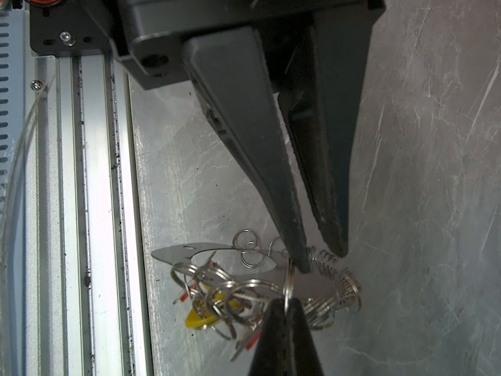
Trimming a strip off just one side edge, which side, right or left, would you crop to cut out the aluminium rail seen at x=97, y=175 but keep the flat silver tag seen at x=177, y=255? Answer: left
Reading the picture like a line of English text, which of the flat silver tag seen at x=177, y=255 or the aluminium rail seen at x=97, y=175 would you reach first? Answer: the aluminium rail
